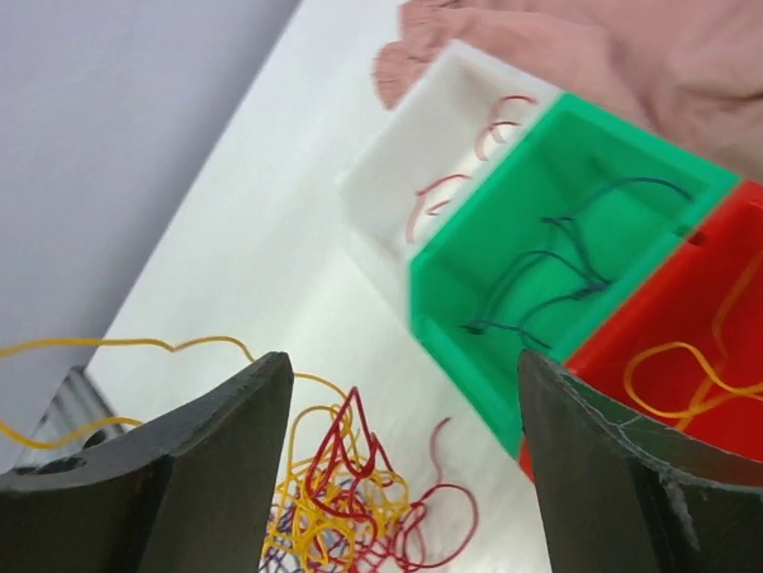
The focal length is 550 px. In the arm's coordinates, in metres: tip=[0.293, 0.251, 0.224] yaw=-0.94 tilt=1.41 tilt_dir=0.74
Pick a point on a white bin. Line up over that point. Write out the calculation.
White bin: pixel (434, 141)
Spot straight below the gripper: (615, 476)
Error right in the image ≈ -0.085 m
Error up in the image ≈ 0.263 m
Image right, in the arm's axes = (cos(yaw), sin(yaw)) = (cos(-0.94), sin(-0.94)) = (0.590, -0.808)
Image up, in the arm's axes = (-sin(yaw), cos(yaw)) = (0.808, 0.590)
Move = error right × image right + error up × image up = -0.085 × (0.590, -0.808) + 0.263 × (0.808, 0.590) = (0.162, 0.224) m
New position = tip + move = (0.293, 0.251) + (0.162, 0.224) = (0.455, 0.475) m
Distance to move = √(0.162² + 0.224²) = 0.276 m
Lined up before the move (within 0.02 m)? 0.276 ≥ 0.02, so no
